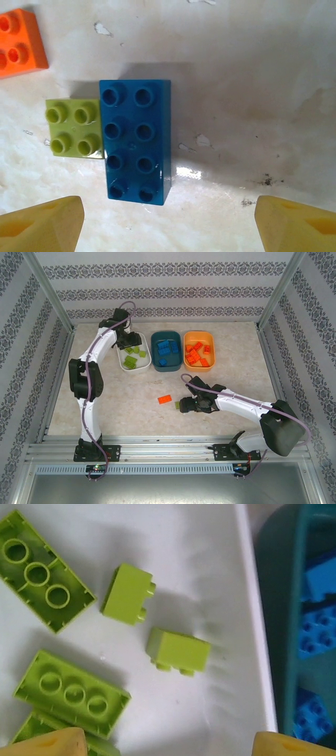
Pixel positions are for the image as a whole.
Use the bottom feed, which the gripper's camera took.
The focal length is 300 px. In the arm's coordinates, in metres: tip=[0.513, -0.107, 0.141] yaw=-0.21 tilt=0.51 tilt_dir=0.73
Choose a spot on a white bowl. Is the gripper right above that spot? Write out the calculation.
White bowl: at (180, 517)
Where the gripper would land: (116, 676)
Gap right in the image: about 0.039 m
Gap up in the image: about 0.104 m
Image right, in the arm's axes = (cos(yaw), sin(yaw)) = (cos(-0.21), sin(-0.21)) = (0.978, -0.208)
Image up, in the arm's axes = (-sin(yaw), cos(yaw)) = (0.208, 0.978)
Move = gap right * image right + gap up * image up = 0.039 * (0.978, -0.208) + 0.104 * (0.208, 0.978) = (0.060, 0.094) m
New position = tip + move = (0.513, -0.107) + (0.060, 0.094) = (0.573, -0.013) m
Length of the move = sqrt(0.060^2 + 0.094^2) = 0.112 m
Lined up (within 0.02 m)? 0.112 >= 0.02, so no
